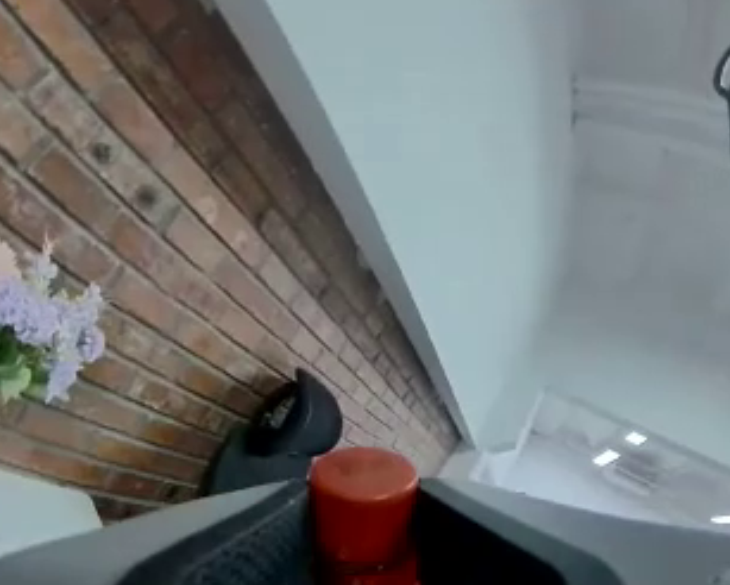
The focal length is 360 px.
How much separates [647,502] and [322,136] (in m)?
6.209

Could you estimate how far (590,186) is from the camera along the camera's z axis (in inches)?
79.95

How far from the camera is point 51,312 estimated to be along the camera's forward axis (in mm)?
269

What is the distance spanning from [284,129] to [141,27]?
0.270 meters

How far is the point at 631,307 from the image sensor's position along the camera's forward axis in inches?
95.10

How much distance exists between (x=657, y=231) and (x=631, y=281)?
57.7cm

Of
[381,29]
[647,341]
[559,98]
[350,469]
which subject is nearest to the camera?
[350,469]

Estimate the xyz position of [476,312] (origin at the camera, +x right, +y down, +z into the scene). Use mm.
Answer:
(393, 69, 1227)

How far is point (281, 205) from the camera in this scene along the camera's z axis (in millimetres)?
623

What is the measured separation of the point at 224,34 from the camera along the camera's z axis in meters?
0.434

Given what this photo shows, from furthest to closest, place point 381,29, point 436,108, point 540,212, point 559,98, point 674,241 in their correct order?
point 674,241, point 540,212, point 559,98, point 436,108, point 381,29

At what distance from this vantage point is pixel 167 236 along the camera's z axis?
1.573 ft

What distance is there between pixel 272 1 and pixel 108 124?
0.807ft

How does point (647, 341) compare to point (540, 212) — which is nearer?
point (540, 212)

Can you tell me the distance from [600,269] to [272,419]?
2.738 meters

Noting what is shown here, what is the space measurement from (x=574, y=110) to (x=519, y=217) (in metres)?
0.775

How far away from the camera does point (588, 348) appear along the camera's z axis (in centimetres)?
246.0

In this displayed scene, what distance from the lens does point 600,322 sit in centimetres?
250.2

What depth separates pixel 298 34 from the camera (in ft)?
1.248

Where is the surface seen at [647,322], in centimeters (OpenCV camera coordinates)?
(214.1, 20.5, 230.4)

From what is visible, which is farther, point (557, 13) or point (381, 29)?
point (557, 13)

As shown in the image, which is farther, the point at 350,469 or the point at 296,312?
the point at 296,312

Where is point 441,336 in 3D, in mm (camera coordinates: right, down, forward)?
(223, 128, 1029)
